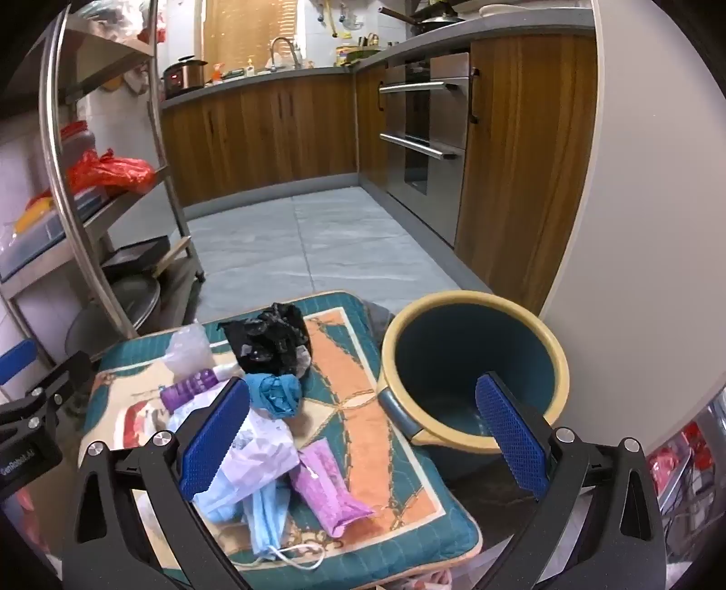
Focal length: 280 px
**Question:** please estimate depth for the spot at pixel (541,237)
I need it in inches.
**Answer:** The spot at pixel (541,237) sits about 18.6 inches away.

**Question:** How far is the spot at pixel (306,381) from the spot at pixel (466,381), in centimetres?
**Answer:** They're about 31.6 centimetres apart.

